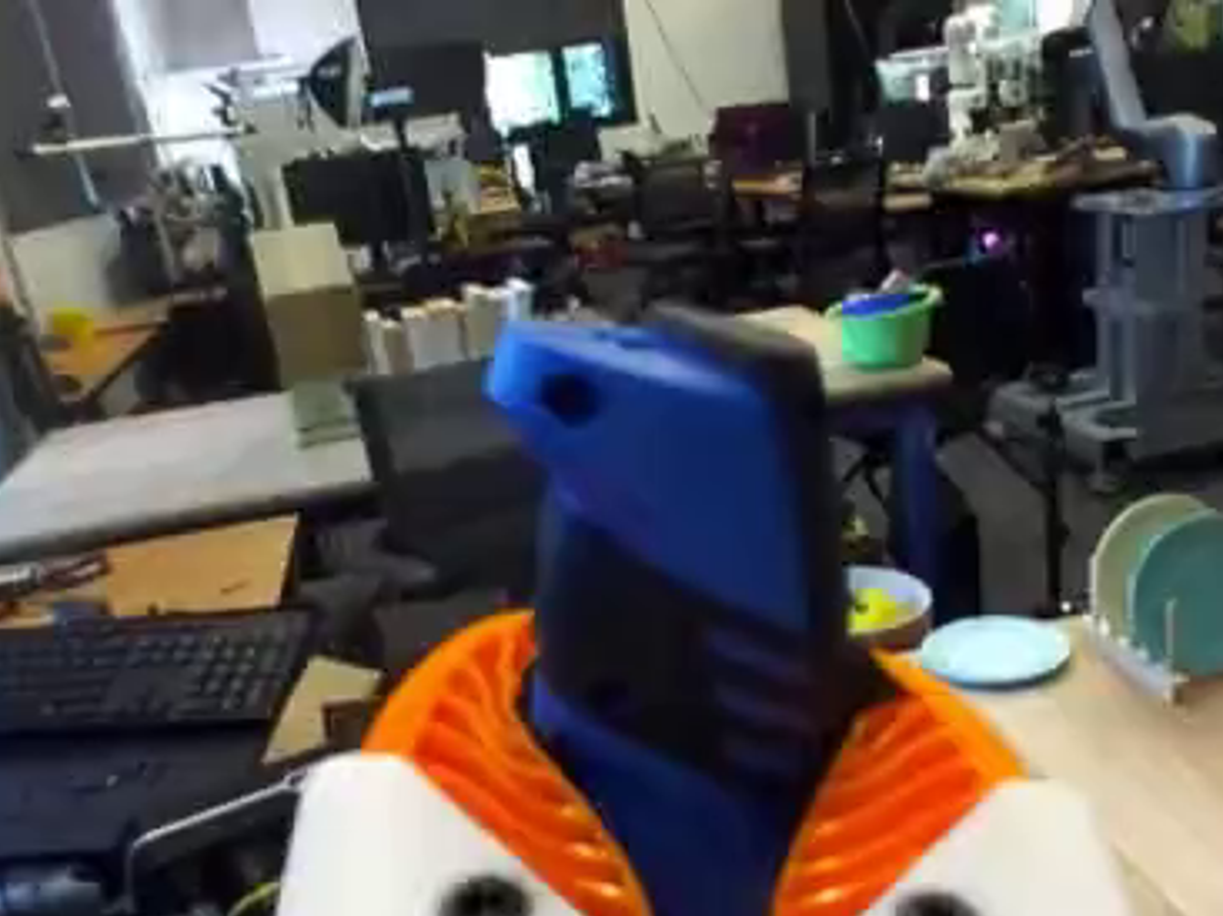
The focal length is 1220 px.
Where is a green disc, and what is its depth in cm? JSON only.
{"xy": [1204, 573], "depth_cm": 85.8}
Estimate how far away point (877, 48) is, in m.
5.355
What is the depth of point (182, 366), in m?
4.731
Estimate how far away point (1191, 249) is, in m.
3.759
